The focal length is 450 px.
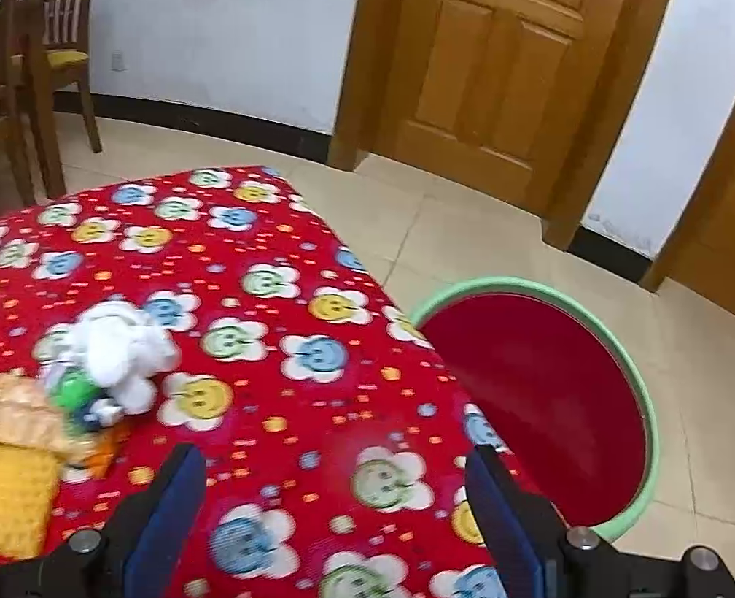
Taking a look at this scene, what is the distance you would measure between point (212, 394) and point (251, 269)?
4.38 inches

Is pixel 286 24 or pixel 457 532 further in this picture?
pixel 286 24

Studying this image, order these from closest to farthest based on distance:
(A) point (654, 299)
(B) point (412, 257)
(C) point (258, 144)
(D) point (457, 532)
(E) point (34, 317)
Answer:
(D) point (457, 532)
(E) point (34, 317)
(B) point (412, 257)
(A) point (654, 299)
(C) point (258, 144)

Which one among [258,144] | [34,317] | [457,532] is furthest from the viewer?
[258,144]

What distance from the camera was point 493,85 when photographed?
1554mm

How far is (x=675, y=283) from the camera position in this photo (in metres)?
1.683

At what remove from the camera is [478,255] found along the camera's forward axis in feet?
4.773

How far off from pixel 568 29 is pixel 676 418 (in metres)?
1.364

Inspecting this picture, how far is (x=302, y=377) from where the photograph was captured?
0.247 meters

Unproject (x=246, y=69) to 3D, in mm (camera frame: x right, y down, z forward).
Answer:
(-466, -920, 1576)

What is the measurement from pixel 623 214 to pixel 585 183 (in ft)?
0.633

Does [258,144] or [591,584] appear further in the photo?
[258,144]

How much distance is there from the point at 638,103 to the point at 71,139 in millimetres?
2291

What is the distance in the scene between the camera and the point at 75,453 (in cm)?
16.9

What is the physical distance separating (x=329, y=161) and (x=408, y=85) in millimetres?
449

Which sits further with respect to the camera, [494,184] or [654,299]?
[494,184]

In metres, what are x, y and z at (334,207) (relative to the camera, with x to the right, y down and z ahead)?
(-0.110, -0.310, 1.500)

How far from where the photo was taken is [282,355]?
0.841ft

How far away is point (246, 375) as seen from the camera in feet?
0.787

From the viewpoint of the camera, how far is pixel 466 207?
1684 millimetres

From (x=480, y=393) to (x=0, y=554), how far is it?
1.502ft

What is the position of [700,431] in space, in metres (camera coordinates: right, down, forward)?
(1.030, 0.376, 1.052)

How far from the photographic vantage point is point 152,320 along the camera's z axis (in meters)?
0.258
